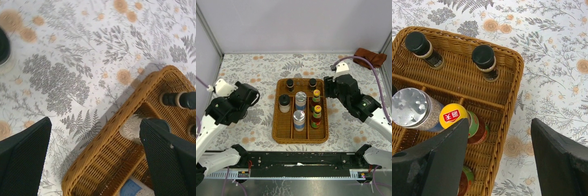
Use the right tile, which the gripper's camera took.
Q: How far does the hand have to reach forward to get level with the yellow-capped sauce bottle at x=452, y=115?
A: Close to 0.03 m.
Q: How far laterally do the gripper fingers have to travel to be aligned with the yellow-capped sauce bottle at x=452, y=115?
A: Close to 0.05 m to the left.
